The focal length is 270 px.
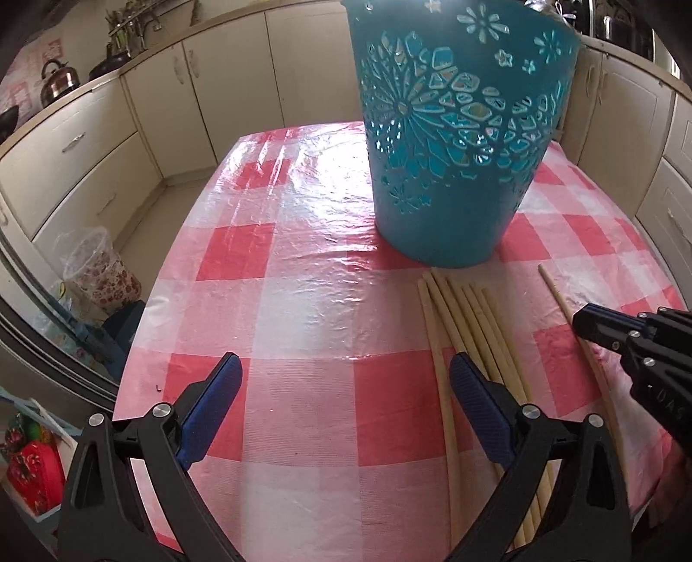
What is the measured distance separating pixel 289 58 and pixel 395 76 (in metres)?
1.067

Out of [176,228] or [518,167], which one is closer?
[518,167]

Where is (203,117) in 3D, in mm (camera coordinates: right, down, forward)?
(-651, -760, 938)

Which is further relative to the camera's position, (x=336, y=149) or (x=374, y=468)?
(x=336, y=149)

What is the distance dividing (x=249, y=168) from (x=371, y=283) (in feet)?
0.687

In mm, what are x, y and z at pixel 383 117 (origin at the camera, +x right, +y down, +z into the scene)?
(20, -84, 117)

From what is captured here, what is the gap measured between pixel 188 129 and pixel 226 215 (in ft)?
3.943

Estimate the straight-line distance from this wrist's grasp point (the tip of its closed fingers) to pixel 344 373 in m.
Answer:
0.014

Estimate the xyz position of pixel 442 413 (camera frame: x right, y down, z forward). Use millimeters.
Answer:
(50, 67, 116)

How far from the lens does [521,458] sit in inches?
1.79

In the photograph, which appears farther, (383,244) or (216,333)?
(383,244)

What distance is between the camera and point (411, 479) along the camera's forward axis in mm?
96

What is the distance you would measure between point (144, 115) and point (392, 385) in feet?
5.053

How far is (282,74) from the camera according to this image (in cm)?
82.1

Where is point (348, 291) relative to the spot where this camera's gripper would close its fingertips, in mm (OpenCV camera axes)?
(3, -28, 37)

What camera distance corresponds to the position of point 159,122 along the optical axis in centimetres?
90.5

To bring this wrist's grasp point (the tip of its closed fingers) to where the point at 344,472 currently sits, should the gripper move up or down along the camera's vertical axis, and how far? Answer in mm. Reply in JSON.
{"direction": "down", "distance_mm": 55}

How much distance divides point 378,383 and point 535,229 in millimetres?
195

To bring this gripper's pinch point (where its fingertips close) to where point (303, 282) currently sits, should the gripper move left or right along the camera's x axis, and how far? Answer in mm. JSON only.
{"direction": "left", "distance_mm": 27}

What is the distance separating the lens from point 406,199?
14.7cm

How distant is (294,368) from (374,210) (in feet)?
0.418

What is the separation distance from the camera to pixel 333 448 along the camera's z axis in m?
0.110

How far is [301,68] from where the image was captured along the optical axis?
0.805 meters

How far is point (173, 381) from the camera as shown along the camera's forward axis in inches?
5.08

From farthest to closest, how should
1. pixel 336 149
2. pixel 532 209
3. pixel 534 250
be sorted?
1. pixel 336 149
2. pixel 532 209
3. pixel 534 250

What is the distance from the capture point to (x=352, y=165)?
0.264 meters

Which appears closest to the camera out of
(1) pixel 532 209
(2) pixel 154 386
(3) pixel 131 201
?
(2) pixel 154 386
